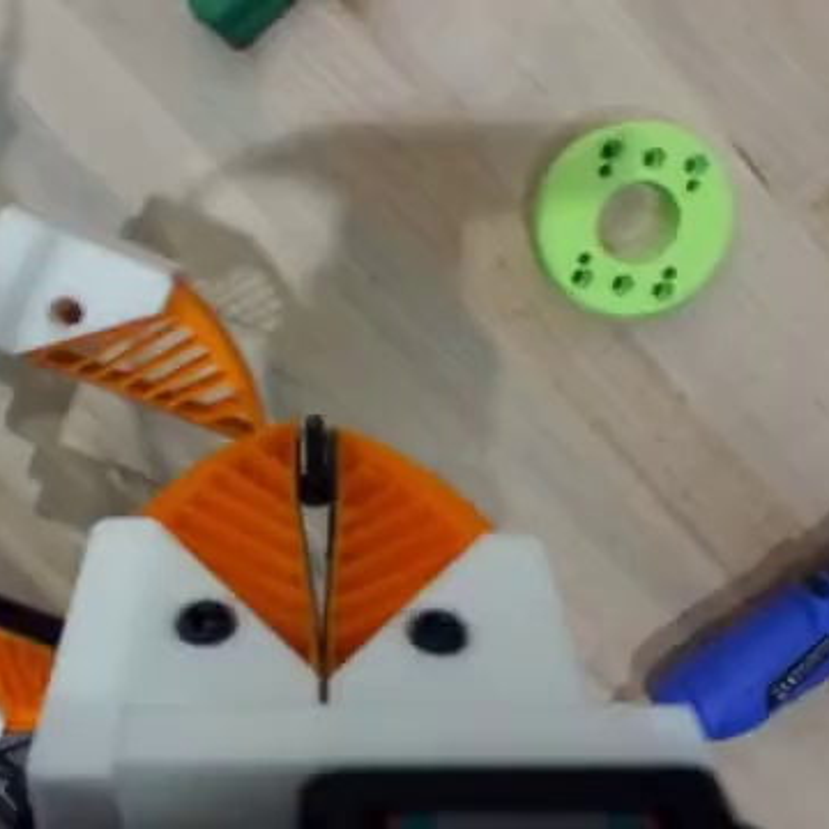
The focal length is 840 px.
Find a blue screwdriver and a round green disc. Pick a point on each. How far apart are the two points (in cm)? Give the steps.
Blue screwdriver: at (825, 622), depth: about 41.4 cm
Round green disc: at (629, 153), depth: about 37.6 cm
Offset across the image: about 24.6 cm
Depth offset = 41.4 - 37.6 = 3.8 cm
Total distance = sqrt(offset across the image^2 + depth offset^2) = sqrt(24.6^2 + 3.8^2) = 24.9 cm
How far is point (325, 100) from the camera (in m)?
0.393
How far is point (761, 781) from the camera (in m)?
0.484
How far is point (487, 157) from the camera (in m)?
0.398
